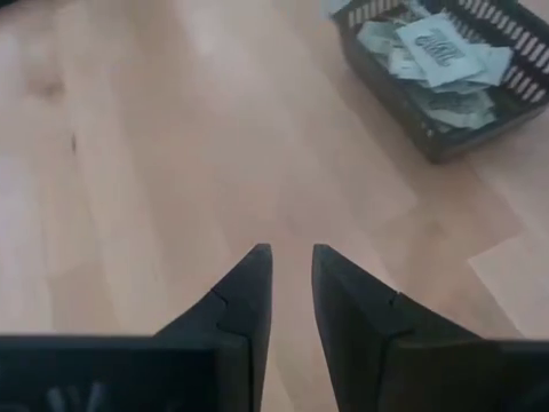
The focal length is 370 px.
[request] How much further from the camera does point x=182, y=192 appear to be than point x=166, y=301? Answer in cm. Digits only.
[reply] 4.1
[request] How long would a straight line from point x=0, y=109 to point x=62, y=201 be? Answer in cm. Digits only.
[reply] 16.5
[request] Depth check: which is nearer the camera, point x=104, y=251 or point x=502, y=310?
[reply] point x=502, y=310
